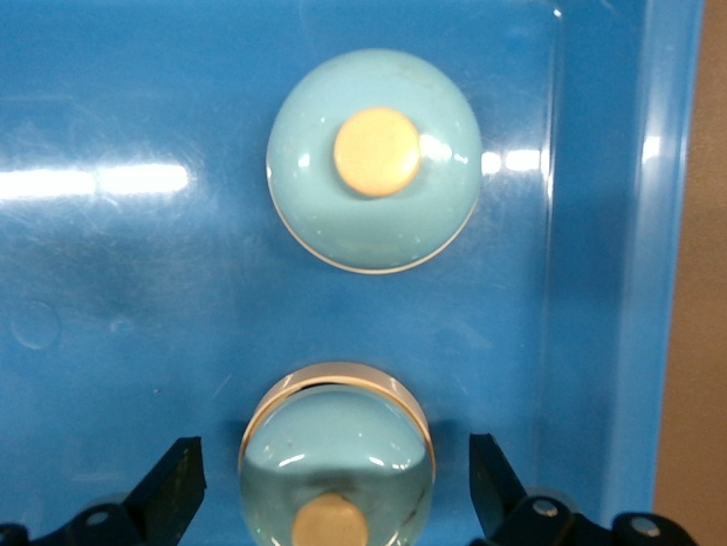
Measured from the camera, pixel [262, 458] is thirteen centimetres away.
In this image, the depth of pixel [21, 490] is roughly sixteen centimetres.
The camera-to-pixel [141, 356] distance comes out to fifteen centimetres.
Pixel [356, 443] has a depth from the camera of twelve centimetres.
